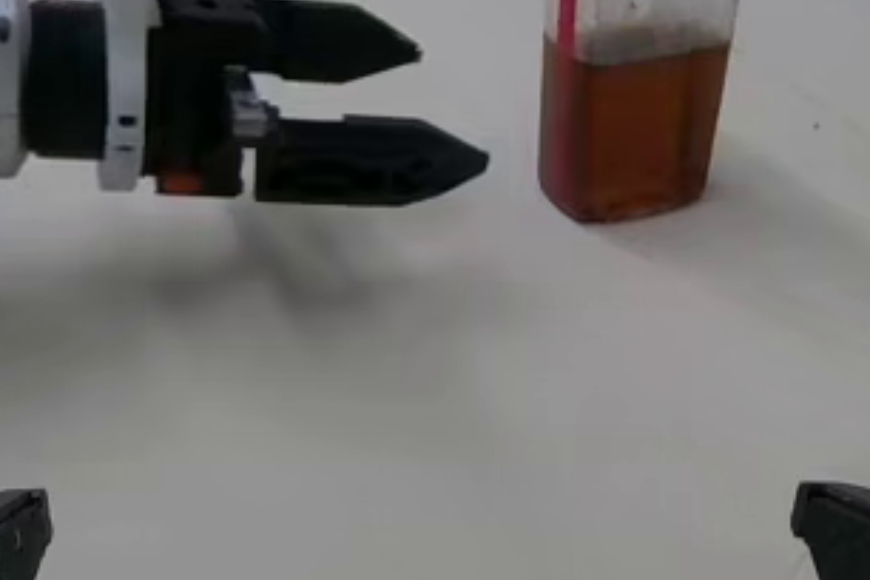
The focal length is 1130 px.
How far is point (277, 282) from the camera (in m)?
0.383
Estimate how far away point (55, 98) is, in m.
0.346
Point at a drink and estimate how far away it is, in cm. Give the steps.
Position in the image: (626, 126)
Endpoints: (544, 130), (715, 130)
Size in the image = 715 − 544 = 171 px
True size ≈ 6.1 cm
Distance from the camera = focal length × true size ÷ size in the image = 1130 × 6.1 ÷ 171 = 40.3 cm
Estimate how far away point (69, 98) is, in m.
0.346
